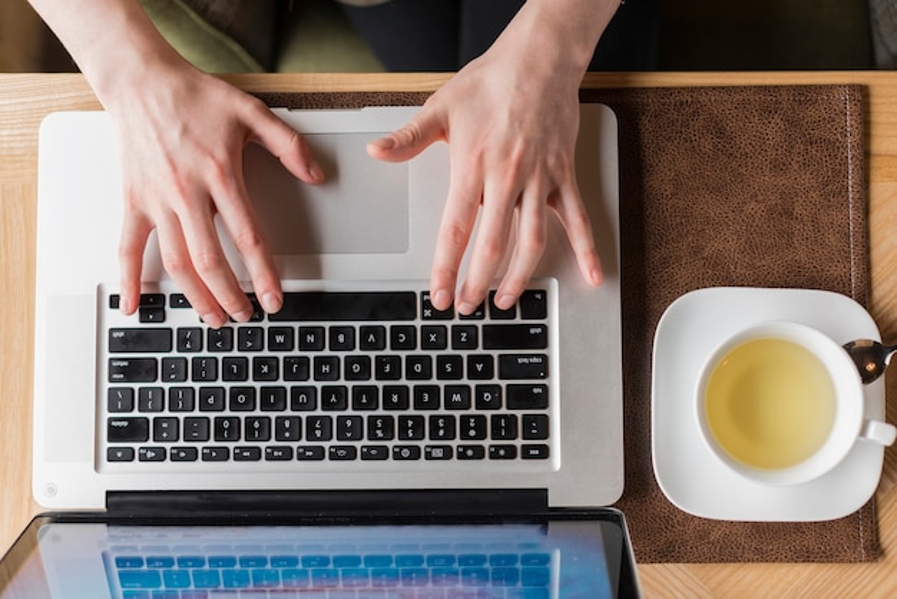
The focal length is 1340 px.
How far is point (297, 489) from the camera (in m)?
0.84
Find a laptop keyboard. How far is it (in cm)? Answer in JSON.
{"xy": [331, 380], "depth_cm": 83.7}
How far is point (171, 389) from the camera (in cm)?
83.7
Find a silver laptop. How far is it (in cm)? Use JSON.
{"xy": [325, 346], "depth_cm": 83.8}
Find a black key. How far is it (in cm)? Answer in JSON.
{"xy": [347, 305], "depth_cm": 83.9}
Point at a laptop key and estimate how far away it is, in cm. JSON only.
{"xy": [139, 340], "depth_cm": 84.0}
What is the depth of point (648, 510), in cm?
85.5
